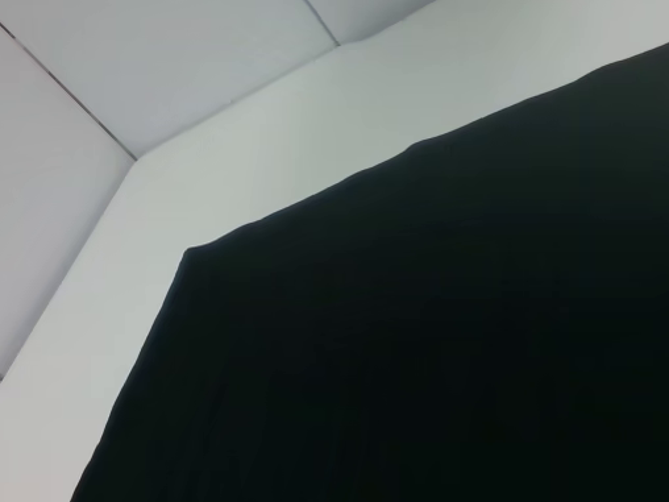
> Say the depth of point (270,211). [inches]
approximately 31.1 inches
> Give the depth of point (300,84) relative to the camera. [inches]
approximately 38.6 inches
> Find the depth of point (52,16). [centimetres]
approximately 105.8 centimetres
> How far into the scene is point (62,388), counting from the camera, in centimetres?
approximately 81.8 centimetres
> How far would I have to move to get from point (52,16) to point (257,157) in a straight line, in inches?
approximately 14.9 inches
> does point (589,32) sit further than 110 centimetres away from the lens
no
